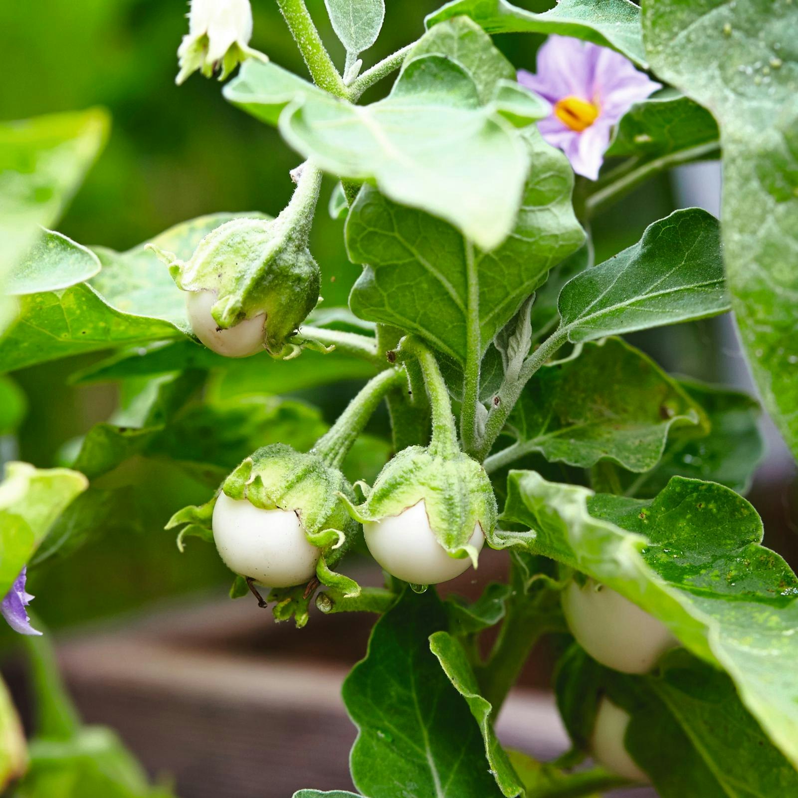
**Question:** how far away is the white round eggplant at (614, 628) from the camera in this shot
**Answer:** approx. 40.5 centimeters

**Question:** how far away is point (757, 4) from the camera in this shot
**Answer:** approx. 33.8 centimeters

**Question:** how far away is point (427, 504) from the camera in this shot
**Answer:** approx. 35.2 centimeters

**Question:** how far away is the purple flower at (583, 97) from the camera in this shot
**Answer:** approx. 48.5 centimeters

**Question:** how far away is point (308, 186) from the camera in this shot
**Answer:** approx. 37.8 centimeters

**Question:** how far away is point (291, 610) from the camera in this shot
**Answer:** approx. 38.7 centimeters

